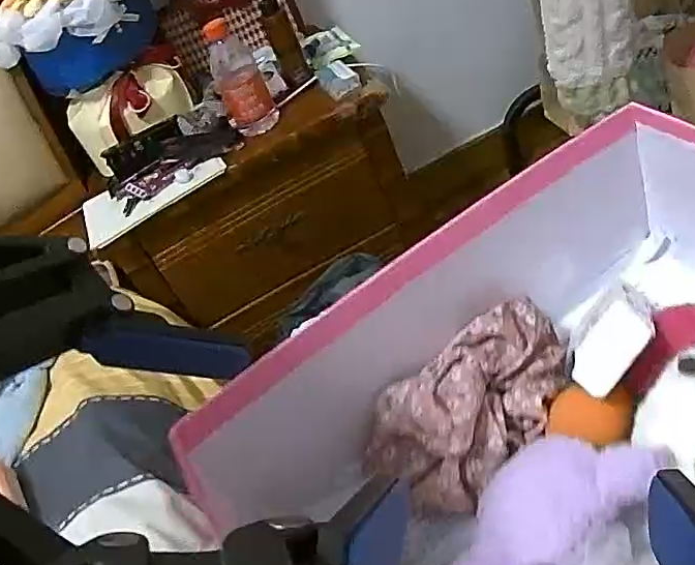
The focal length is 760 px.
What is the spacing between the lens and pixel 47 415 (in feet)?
3.05

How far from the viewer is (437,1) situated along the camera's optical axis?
140.9cm

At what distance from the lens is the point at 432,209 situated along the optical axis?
155.1 centimetres

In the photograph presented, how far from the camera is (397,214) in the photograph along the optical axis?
3.826 feet

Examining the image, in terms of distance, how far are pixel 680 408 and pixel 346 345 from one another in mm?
151

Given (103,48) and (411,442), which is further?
(103,48)

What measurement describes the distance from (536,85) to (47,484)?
4.041 feet

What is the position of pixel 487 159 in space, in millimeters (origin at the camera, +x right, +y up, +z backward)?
(297, 265, -1631)

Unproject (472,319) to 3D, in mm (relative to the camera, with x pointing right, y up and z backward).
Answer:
(63, -19, -390)

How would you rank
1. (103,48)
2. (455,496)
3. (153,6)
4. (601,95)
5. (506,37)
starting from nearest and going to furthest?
(455,496), (601,95), (103,48), (153,6), (506,37)

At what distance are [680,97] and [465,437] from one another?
0.83 metres

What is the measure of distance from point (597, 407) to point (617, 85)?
68.5 cm

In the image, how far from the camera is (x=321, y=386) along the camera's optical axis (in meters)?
0.36

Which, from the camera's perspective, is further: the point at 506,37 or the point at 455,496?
the point at 506,37

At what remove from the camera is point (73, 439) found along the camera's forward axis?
2.873 feet

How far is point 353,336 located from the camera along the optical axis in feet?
1.16

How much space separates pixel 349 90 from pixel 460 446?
0.80 meters

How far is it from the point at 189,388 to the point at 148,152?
349 millimetres

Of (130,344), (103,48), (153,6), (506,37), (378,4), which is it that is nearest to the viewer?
(130,344)

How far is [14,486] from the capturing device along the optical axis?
0.84 meters

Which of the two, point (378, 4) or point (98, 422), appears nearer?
point (98, 422)

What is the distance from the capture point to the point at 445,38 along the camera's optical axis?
145.6 centimetres

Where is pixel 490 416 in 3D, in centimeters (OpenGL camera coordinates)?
(6.7, -6.3, -35.7)
